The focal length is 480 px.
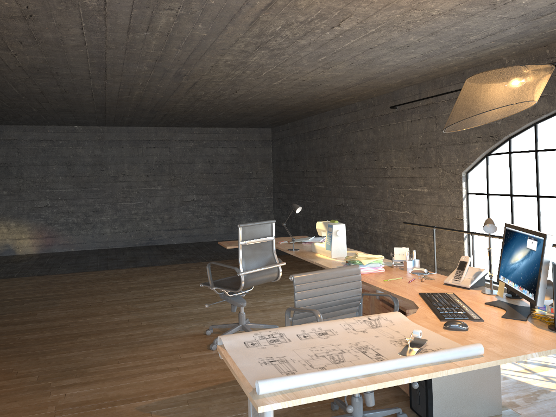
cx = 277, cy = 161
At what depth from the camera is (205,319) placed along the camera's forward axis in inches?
185

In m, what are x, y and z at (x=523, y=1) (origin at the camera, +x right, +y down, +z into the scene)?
(1.63, -1.06, 3.18)

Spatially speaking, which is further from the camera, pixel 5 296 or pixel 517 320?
pixel 5 296

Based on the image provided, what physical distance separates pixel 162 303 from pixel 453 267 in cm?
333

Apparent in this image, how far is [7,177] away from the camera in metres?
9.57

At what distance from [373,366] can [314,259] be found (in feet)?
7.11

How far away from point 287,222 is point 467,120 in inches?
323

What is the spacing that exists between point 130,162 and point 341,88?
5.83 metres

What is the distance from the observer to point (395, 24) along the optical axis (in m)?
3.60

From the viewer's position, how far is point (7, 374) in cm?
348

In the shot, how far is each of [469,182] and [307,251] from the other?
86.8 ft

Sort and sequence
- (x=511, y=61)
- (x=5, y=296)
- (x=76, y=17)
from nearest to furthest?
(x=76, y=17) → (x=511, y=61) → (x=5, y=296)

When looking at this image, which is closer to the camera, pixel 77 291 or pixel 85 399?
pixel 85 399

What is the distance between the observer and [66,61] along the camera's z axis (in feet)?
14.7

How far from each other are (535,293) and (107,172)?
943 cm

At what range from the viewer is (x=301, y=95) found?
6759 millimetres

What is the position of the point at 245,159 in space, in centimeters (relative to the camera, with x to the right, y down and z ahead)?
(-77, -6, 1125)

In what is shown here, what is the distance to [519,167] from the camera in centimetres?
2162

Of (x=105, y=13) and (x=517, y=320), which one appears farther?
(x=105, y=13)

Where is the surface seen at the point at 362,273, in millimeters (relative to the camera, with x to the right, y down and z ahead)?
(557, 739, 3160)

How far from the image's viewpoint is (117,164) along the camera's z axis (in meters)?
10.3

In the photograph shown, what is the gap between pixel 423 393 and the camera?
2.68 metres

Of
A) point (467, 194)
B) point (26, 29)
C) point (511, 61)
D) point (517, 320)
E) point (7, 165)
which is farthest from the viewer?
point (7, 165)
